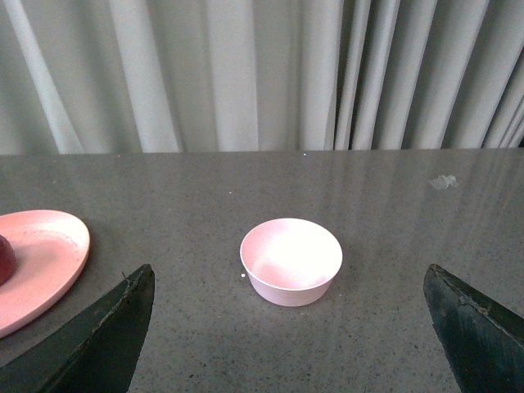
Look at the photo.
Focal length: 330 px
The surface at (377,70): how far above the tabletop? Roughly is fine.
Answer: Approx. 18 cm
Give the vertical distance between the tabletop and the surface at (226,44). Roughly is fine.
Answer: Approx. 23 cm
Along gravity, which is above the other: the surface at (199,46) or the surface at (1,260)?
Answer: The surface at (199,46)
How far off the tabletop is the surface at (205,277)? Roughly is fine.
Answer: Approx. 0 cm
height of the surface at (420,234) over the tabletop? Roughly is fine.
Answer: Approx. 0 cm
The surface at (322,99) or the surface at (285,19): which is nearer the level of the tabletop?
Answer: The surface at (322,99)
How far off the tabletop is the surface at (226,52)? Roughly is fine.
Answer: Approx. 21 cm
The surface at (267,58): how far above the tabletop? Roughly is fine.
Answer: Approx. 20 cm
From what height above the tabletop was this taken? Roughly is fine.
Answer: Approx. 31 cm
